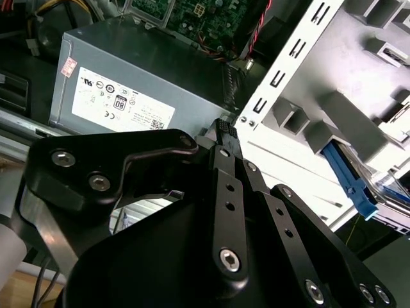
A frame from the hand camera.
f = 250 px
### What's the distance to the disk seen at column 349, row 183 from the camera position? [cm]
28.9 cm

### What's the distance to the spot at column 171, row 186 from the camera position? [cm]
11.2 cm

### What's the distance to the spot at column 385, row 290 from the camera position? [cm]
8.2 cm

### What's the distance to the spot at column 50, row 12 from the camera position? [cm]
30.3 cm

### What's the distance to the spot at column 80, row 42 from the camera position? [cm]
17.9 cm

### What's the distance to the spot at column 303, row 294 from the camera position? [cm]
6.2 cm

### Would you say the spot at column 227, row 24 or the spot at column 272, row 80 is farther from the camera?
the spot at column 227, row 24

